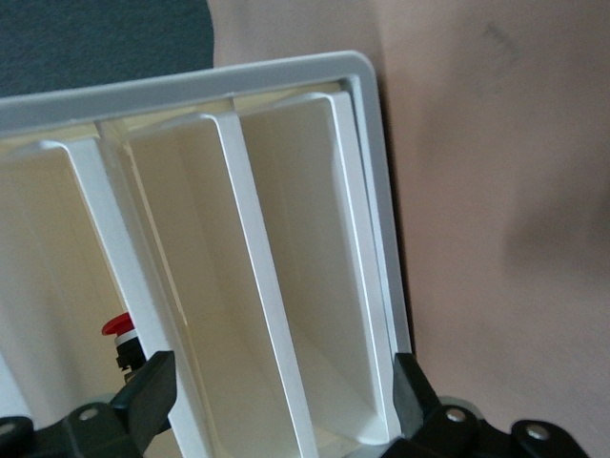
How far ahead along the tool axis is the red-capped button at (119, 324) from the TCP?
In the gripper's forward direction, the gap from the tips to the red-capped button at (119, 324) measures 3 inches.

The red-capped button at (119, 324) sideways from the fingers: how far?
The lateral shift required before the jaws line up with the red-capped button at (119, 324) is 4 inches left.

